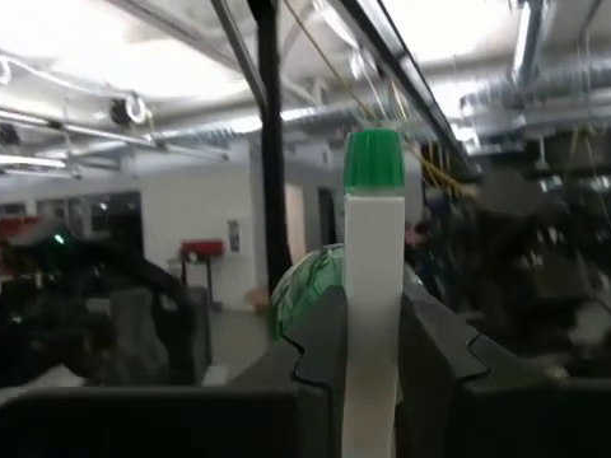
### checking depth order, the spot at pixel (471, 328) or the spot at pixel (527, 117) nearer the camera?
The spot at pixel (471, 328) is the nearer one.

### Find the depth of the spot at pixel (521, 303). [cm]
34 cm or so.

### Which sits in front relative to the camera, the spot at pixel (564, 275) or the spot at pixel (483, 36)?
The spot at pixel (564, 275), by the look of it.

